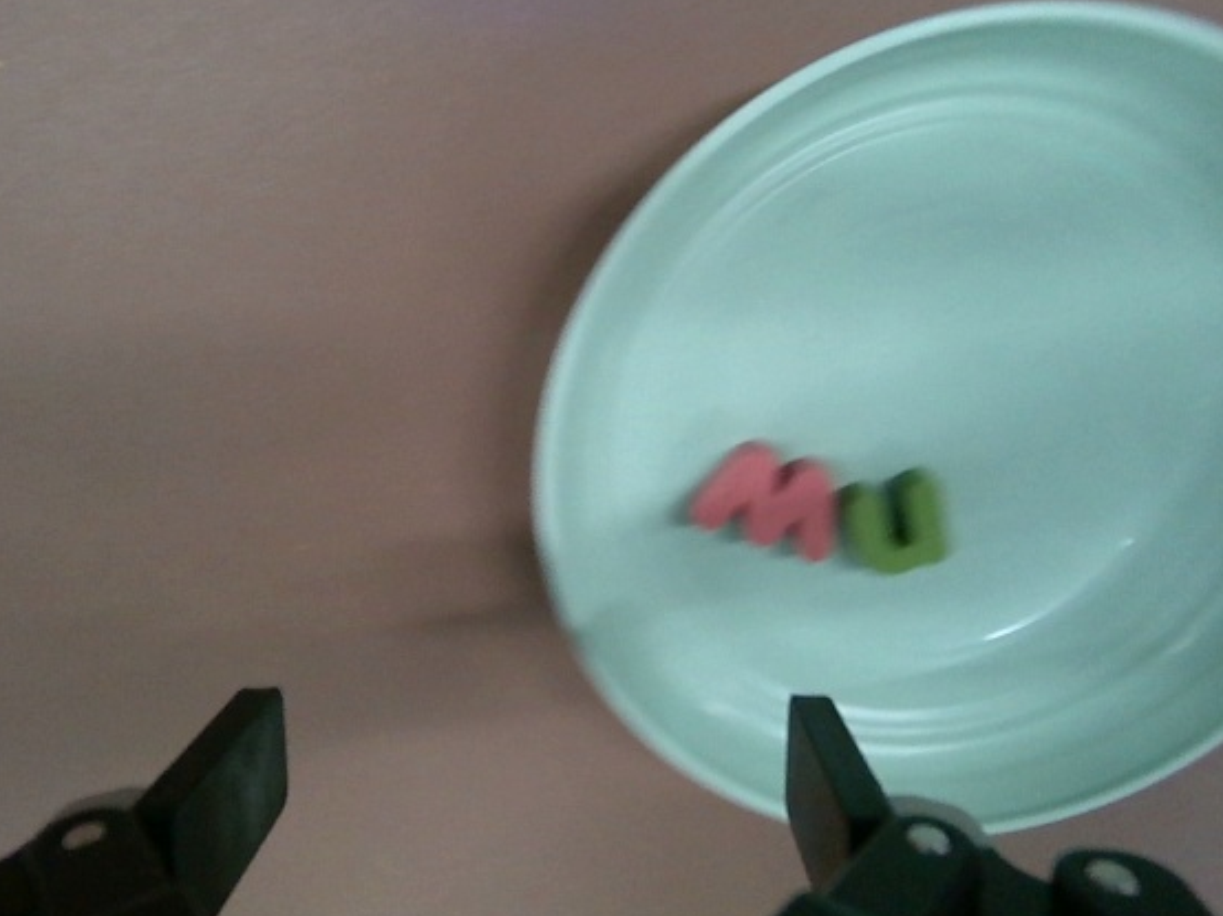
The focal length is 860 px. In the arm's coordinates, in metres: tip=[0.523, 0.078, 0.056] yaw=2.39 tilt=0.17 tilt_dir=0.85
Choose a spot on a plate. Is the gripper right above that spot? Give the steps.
Plate: at (987, 250)
Spot straight below the gripper: (553, 565)
Offset right in the picture: about 0.101 m
Offset up in the picture: about 0.082 m
Picture right, in the arm's axes = (cos(yaw), sin(yaw)) = (cos(2.39), sin(2.39)) = (-0.731, 0.683)
Picture up, in the arm's axes = (-sin(yaw), cos(yaw)) = (-0.683, -0.731)
Move = offset right * picture right + offset up * picture up = 0.101 * (-0.731, 0.683) + 0.082 * (-0.683, -0.731) = (-0.130, 0.009) m
Goal = tip + move = (0.523, 0.078) + (-0.130, 0.009) = (0.393, 0.087) m
Length of the move = sqrt((-0.130)^2 + 0.009^2) = 0.130 m
Lined up (within 0.02 m)? 0.130 >= 0.02, so no
